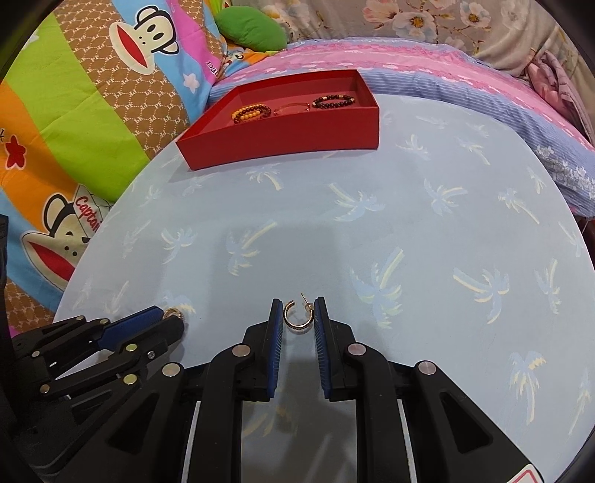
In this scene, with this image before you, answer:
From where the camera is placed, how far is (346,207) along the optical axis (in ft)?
0.602

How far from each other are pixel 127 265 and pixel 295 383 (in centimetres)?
20.9

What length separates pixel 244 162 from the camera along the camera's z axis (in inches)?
10.01

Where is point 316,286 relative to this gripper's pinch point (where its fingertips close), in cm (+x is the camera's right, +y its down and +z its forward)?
(1.1, -1.3, 2.1)

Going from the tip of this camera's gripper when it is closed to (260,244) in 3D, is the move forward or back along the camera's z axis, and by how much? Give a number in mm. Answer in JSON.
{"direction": "forward", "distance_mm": 49}

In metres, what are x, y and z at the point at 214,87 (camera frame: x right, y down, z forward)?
(-0.219, -0.427, 0.465)

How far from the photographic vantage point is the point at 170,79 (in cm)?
33.7

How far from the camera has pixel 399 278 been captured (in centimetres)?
14.0

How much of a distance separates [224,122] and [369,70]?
0.315 meters

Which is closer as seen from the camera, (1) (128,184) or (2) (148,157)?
(1) (128,184)

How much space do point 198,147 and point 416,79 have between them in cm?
42.0

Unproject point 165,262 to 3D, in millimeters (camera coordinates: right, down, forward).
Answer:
(-124, 11, 190)

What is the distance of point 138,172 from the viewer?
13.32 inches

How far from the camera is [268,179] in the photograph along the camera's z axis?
22.4 centimetres

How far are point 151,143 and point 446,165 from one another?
481mm

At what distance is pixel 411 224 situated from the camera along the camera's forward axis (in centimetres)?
16.2

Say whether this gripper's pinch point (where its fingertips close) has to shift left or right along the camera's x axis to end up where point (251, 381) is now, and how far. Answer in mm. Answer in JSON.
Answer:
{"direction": "left", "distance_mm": 17}

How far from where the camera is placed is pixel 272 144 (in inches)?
9.29

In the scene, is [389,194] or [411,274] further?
[389,194]

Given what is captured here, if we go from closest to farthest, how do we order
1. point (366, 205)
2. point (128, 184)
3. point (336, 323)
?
1. point (336, 323)
2. point (366, 205)
3. point (128, 184)

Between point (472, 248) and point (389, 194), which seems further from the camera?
point (389, 194)

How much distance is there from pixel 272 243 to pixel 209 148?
16.0cm

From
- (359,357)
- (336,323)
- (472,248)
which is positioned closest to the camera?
(359,357)

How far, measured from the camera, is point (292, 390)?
114 mm

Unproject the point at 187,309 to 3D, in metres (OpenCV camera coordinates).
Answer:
(-0.084, 0.045, 0.157)

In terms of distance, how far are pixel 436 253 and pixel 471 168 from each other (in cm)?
13.4

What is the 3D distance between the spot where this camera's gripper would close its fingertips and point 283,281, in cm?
3.3
